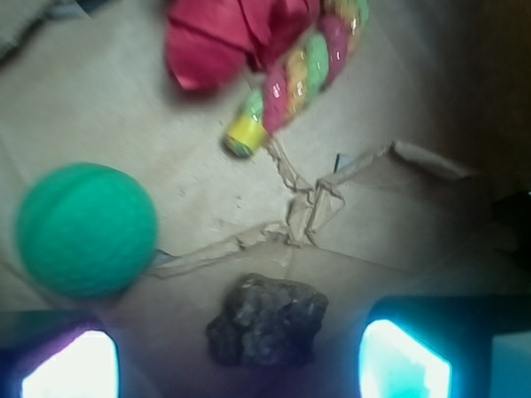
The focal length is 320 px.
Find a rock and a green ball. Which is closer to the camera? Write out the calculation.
Rock: at (267, 324), depth ≈ 11.3 cm
Green ball: at (86, 228), depth ≈ 9.2 cm
Comparison: 9.2 < 11.3
Closer to the camera: green ball
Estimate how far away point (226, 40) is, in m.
0.093
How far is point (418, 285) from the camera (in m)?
0.127
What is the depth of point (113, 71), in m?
0.122
